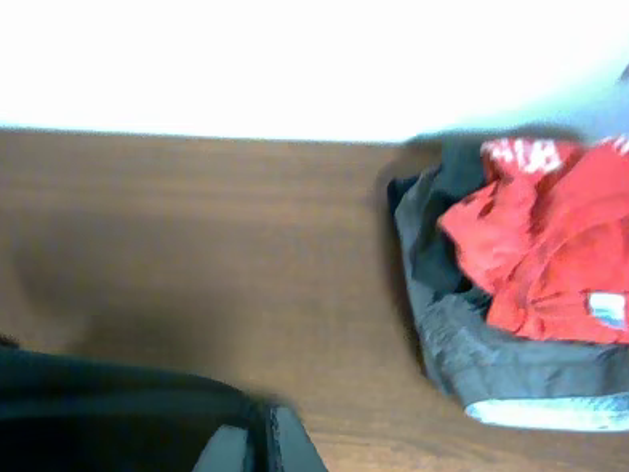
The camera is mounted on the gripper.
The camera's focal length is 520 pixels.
Operator: Pixel 472,418 is how far from the camera?
Robot: Around 57.4 centimeters.
Operator: Of pixel 101,26 and pixel 372,189, which sits deeper in the scene?
Robot: My answer is pixel 372,189.
Operator: From pixel 288,351, how far is pixel 101,26?
Robot: Just about 45.4 centimeters.
Operator: Depth estimate for pixel 288,351, please.
Robot: 60.6 centimeters.
Operator: Am I right that pixel 98,92 is closer to the camera than pixel 495,452, or not? True or false?
Robot: False.
Operator: Estimate the true distance between pixel 495,452 and pixel 325,306.
Robot: Roughly 23.7 centimeters in a straight line.
Operator: What's the range from the camera to pixel 325,306?
Robot: 63.7 centimeters.
